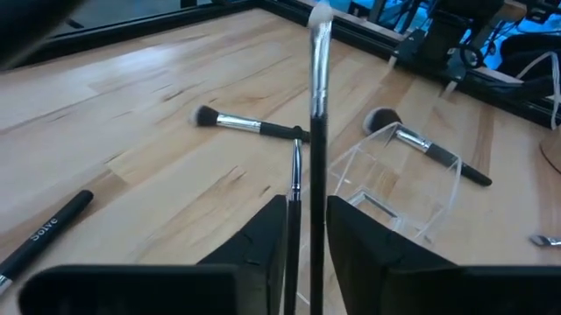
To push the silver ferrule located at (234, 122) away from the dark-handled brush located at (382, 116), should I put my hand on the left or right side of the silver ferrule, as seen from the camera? right
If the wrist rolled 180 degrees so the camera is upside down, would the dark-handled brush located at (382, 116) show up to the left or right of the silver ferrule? left
